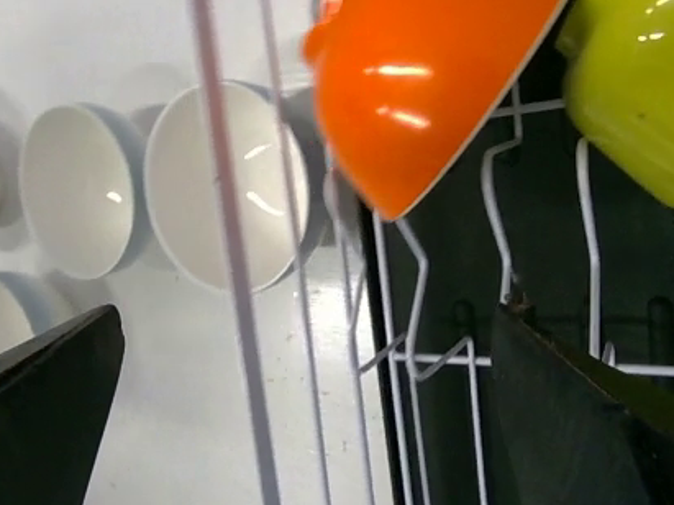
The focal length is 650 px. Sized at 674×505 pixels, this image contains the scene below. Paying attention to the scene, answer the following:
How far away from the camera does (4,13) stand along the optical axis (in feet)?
1.73

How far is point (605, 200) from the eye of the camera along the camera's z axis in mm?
269

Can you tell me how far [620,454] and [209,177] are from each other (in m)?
0.34

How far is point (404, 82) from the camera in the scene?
0.592ft

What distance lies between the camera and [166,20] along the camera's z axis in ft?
1.42

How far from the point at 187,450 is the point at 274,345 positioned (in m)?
0.14

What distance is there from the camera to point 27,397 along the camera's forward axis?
0.10 metres

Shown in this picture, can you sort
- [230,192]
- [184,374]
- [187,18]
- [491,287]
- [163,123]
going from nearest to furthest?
1. [230,192]
2. [491,287]
3. [163,123]
4. [187,18]
5. [184,374]

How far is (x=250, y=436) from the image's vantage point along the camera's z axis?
1.524 feet

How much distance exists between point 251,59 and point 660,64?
29.0cm

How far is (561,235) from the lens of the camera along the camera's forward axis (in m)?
0.28

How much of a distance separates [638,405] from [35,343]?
0.331ft

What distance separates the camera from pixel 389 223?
31.5 centimetres

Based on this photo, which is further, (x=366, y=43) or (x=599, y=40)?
(x=366, y=43)

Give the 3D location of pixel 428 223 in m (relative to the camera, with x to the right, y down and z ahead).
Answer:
(0.043, -0.013, 0.303)

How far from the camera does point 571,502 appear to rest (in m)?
0.10

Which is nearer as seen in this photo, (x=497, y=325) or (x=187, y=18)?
(x=497, y=325)

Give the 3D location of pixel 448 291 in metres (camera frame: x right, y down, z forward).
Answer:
(0.052, 0.018, 0.304)

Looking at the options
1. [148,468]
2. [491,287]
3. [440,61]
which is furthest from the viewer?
[148,468]

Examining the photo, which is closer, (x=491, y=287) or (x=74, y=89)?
(x=491, y=287)

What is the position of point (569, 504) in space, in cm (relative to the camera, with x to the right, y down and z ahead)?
(3.6, 3.9, 10.1)

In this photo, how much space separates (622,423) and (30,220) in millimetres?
451

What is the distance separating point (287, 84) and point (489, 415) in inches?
8.77
